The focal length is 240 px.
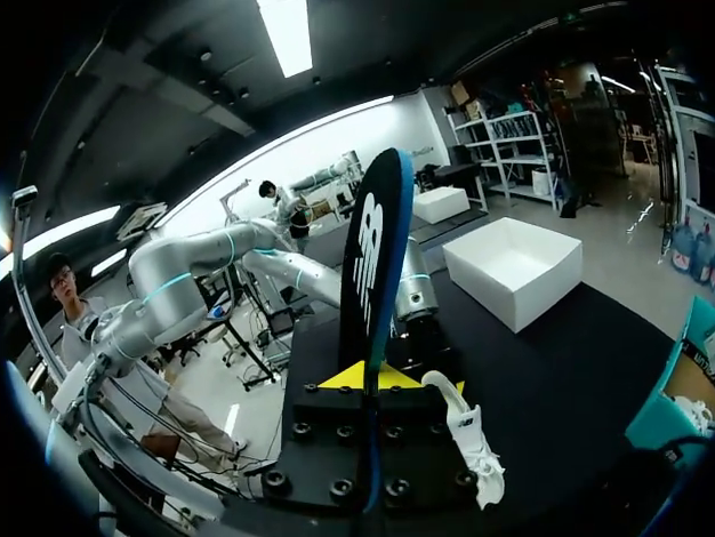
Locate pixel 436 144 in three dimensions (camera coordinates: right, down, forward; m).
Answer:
(1.608, -2.594, 4.323)

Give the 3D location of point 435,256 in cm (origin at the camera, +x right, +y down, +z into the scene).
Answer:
(35.5, -5.6, 105.1)

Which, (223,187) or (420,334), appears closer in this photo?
(420,334)

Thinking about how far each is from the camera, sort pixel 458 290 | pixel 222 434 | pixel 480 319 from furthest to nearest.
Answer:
pixel 222 434
pixel 458 290
pixel 480 319

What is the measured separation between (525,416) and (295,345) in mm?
826

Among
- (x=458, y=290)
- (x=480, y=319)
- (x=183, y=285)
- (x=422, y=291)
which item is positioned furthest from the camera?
(x=458, y=290)

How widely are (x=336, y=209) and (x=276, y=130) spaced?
6.802 feet

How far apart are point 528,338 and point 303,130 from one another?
475.9 cm

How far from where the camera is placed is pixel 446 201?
1.44m

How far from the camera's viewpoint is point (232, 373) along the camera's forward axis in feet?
7.60

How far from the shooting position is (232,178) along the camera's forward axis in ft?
13.90

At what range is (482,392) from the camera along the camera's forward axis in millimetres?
415

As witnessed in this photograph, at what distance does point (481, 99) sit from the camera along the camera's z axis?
2.73 meters

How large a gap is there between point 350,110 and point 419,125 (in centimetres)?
144.8

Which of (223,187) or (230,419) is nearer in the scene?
(230,419)

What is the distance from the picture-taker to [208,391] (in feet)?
7.08

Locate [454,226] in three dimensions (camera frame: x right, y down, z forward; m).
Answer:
(0.564, -0.248, 1.317)

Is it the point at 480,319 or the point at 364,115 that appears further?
the point at 364,115

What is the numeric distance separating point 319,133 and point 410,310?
4.67m

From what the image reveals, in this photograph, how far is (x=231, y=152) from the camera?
4008 millimetres

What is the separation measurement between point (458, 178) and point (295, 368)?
3.37m

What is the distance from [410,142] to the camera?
4280 mm

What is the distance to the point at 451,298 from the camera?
0.75m
